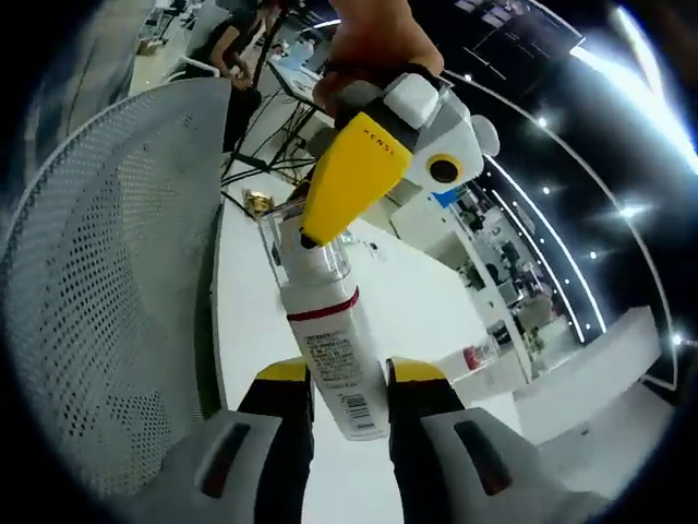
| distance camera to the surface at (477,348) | 27.8 centimeters. |
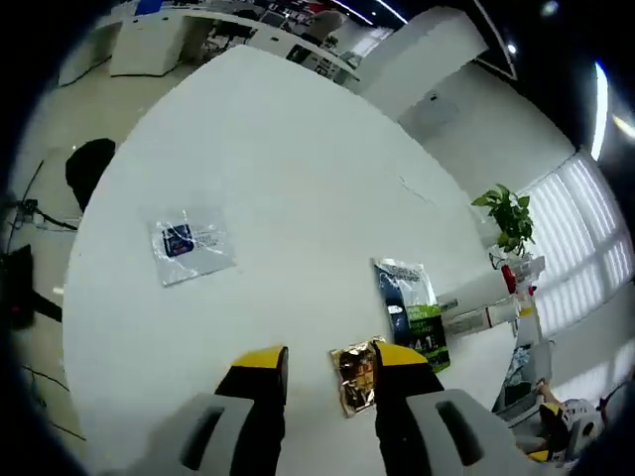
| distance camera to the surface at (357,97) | 69.7 centimeters. |
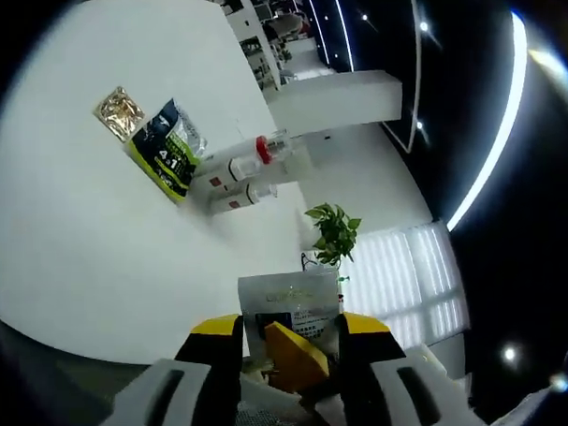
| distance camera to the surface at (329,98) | 247.0 centimeters. |
